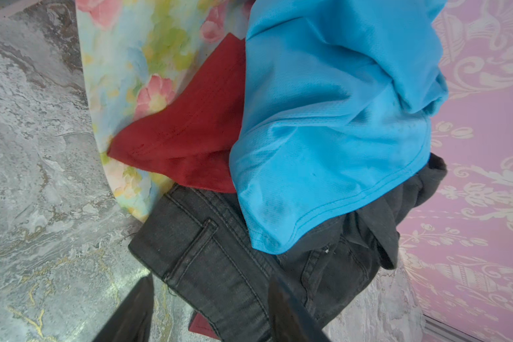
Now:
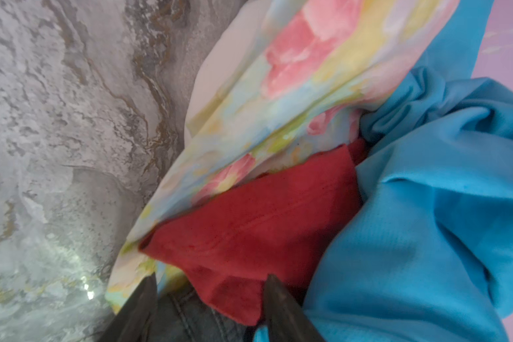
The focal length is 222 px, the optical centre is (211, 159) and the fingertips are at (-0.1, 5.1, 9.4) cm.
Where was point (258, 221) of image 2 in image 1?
[192, 118]
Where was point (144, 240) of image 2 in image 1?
[108, 149]
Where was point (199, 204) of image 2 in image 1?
[139, 120]
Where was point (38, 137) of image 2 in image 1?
[35, 125]
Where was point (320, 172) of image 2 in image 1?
[219, 62]
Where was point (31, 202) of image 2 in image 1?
[50, 161]
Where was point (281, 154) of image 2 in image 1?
[195, 68]
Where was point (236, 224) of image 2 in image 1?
[173, 124]
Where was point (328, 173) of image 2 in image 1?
[226, 59]
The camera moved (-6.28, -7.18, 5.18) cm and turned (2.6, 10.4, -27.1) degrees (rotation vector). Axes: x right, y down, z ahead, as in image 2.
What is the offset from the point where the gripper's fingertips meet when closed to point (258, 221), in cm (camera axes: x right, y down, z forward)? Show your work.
Same point in image 1: (192, 118)
Lens distortion: small
With the camera's turn undone = (192, 118) rotated by (-2.6, -10.4, 27.1) degrees = (171, 113)
Parallax in y = 113 - 221 = -108 px
Pixels from centre = 113 - 159 = -46 px
Depth = (focal length * move down - pixels from centre * move ahead) / parallax = (222 * (-7.18) - (-46) * 5.18) / (-108) = (-1593.96 - (-238.28)) / (-108) = -1355.68 / (-108) = 12.6 cm
Right of the camera: about 2.7 cm
Down from the camera: about 3.3 cm
Offset = (right, down, depth) - fingertips = (2.7, 3.3, 12.6) - (-0.1, 5.1, 9.4) = (2.8, -1.8, 3.2) cm
Between the fingers? no
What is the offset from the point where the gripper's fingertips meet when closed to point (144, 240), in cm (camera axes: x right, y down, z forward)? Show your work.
Same point in image 1: (108, 149)
Lens distortion: small
With the camera's turn undone = (108, 149) rotated by (-2.6, -10.4, 27.1) degrees = (72, 98)
Parallax in y = 98 - 240 = -142 px
Pixels from centre = 98 - 159 = -61 px
Depth = (focal length * move down - pixels from centre * move ahead) / parallax = (222 * (-7.18) - (-61) * 5.18) / (-142) = (-1593.96 - (-315.98)) / (-142) = -1277.98 / (-142) = 9.0 cm
Right of the camera: about -2.7 cm
Down from the camera: about 3.0 cm
Offset = (right, down, depth) - fingertips = (-2.7, 3.0, 9.0) - (-0.1, 5.1, 9.4) = (-2.6, -2.1, -0.4) cm
Between the fingers? no
